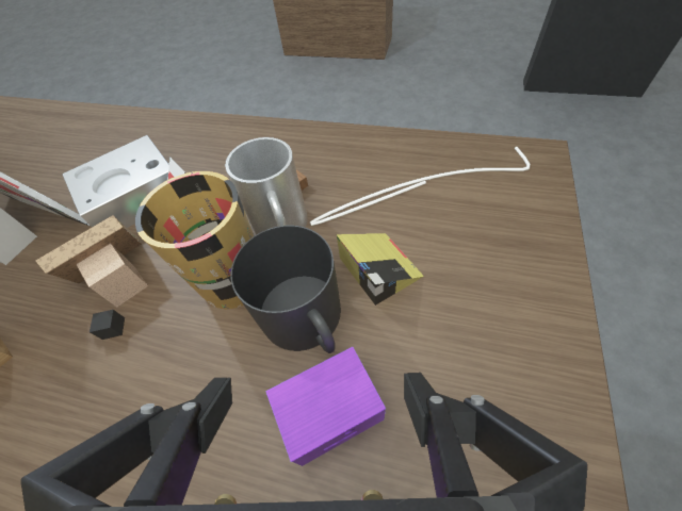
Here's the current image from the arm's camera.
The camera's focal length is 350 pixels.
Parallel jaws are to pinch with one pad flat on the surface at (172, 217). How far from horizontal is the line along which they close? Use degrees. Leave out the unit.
2

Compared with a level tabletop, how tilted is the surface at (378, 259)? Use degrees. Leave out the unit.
35

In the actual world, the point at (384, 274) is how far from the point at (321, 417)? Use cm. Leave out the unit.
15.7

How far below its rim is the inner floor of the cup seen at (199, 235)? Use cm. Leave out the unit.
12.4

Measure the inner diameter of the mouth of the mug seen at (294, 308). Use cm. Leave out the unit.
9.1

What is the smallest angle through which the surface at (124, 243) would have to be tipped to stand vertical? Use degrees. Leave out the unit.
29

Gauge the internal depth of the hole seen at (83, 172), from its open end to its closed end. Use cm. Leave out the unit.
0.4

